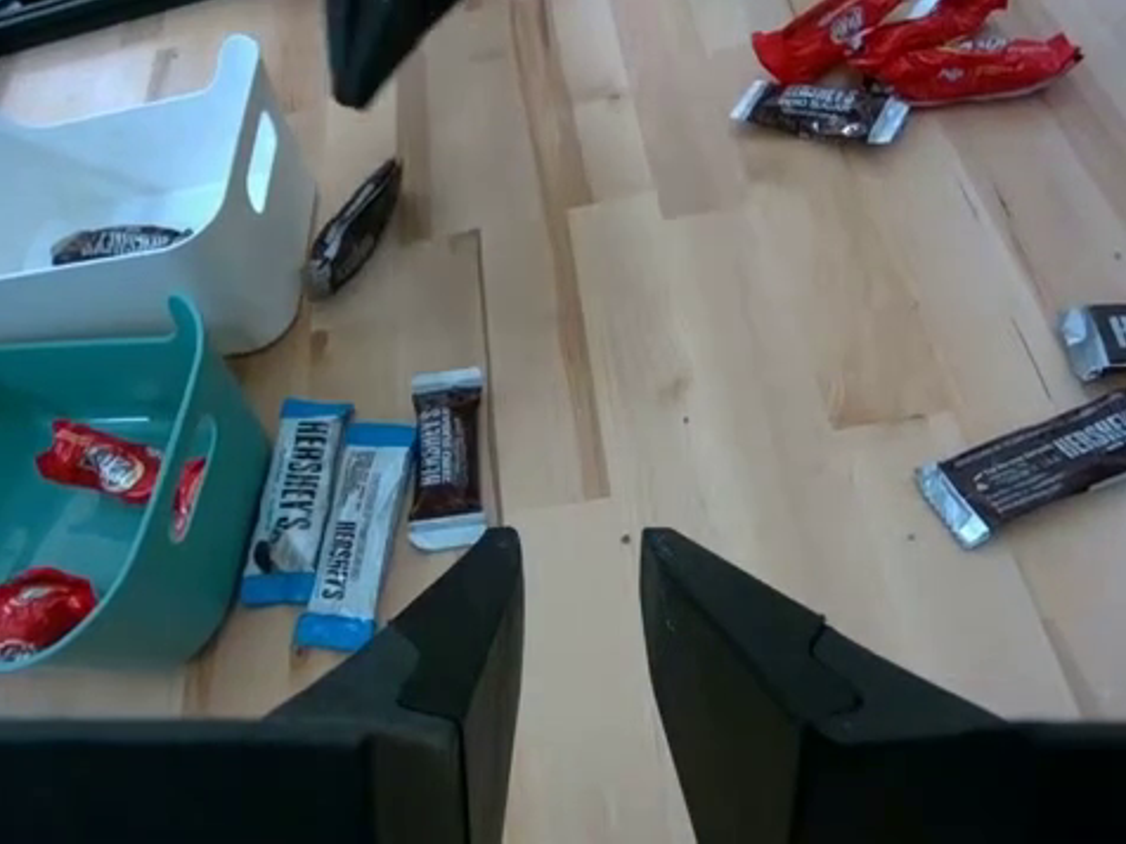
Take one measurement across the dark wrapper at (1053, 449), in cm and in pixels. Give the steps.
Actual size ≈ 2.6 cm
Opposite edges: (1043, 425), (1072, 494)
Size in pixels = √((1072 − 1043)² + (494 − 425)²) = 75 px
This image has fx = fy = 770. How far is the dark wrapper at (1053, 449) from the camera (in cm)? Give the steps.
Depth = focal length × actual size / size in pixels = 770 × 2.6 / 75 = 26.7 cm
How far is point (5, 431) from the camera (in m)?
0.375
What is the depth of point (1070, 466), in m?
0.256
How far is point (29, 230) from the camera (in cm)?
43.8
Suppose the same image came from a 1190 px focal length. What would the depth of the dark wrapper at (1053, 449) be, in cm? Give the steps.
Depth = focal length × actual size / size in pixels = 1190 × 2.6 / 75 = 41.3 cm
